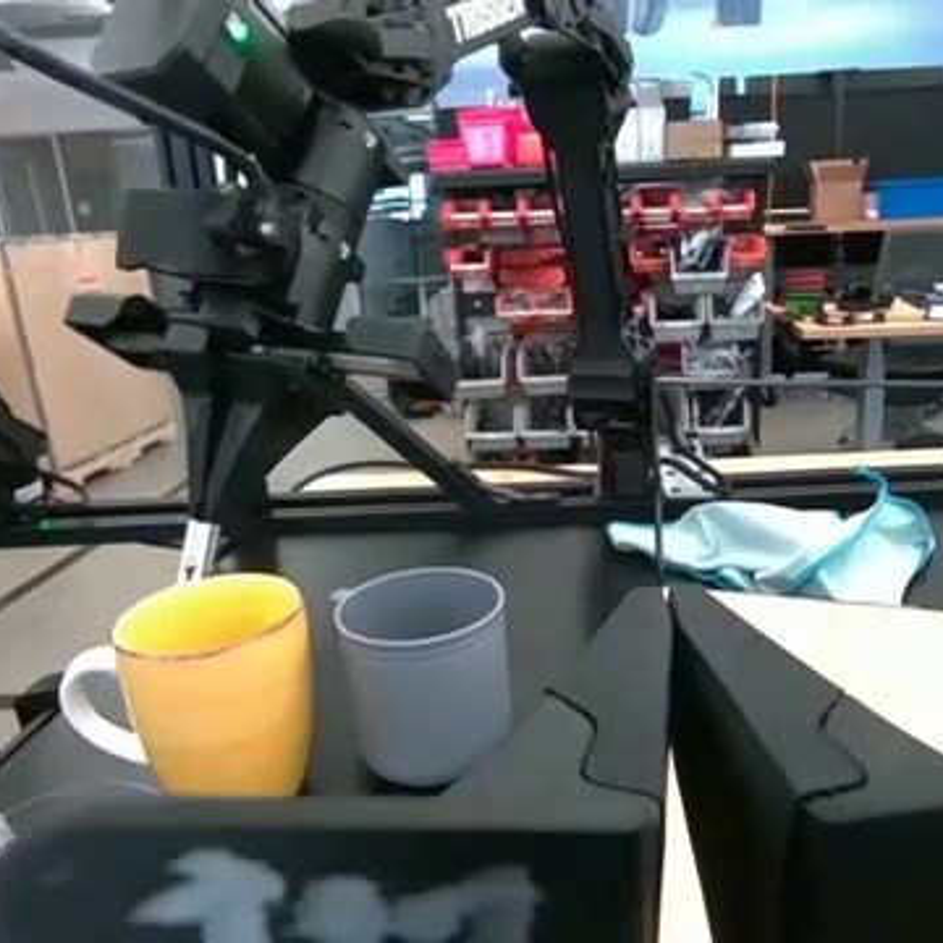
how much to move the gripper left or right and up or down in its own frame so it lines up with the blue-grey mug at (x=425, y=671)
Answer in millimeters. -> Left: 83 millimetres and down: 169 millimetres.
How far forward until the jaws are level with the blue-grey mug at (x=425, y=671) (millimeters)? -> 243 millimetres.
